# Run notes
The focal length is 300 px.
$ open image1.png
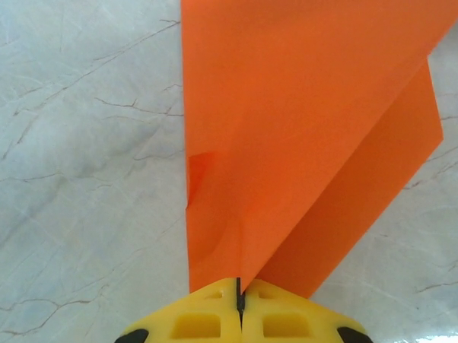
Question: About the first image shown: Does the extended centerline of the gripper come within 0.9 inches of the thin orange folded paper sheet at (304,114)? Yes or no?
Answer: no

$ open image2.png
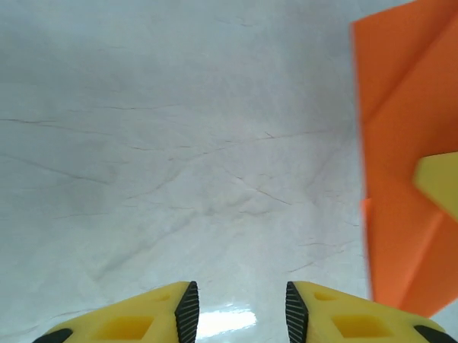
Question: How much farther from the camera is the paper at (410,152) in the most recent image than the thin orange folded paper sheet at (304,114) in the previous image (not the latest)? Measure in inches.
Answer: 1.7 inches

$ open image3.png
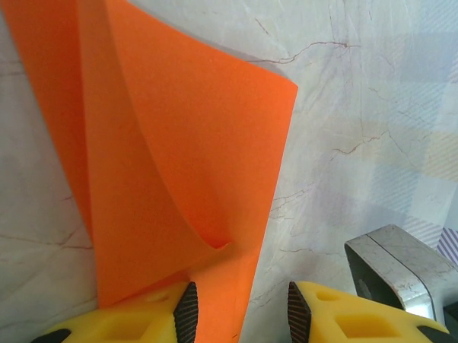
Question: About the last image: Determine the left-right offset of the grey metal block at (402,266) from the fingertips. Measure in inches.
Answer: right 2.4 inches

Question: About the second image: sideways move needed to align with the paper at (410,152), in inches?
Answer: right 3.5 inches

